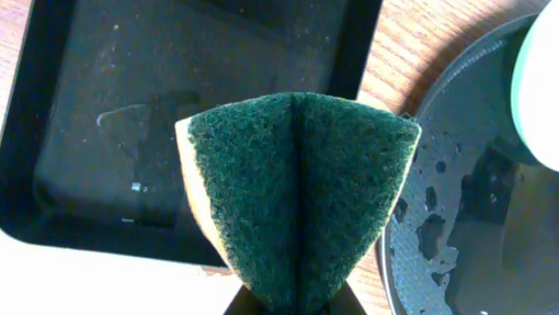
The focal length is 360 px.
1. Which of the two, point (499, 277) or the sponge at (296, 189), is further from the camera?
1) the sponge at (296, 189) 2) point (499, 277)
2
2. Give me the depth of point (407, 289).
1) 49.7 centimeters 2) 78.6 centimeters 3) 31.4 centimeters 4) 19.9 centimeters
3
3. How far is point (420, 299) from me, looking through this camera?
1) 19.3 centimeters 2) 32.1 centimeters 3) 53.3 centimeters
2
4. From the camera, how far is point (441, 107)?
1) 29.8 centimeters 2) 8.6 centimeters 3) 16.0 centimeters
1
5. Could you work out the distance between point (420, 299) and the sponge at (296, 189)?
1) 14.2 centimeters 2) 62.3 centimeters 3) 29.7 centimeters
3
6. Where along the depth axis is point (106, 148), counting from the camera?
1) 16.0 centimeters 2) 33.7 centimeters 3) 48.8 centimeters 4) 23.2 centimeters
4
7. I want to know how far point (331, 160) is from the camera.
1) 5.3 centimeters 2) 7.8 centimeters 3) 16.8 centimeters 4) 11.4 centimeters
2
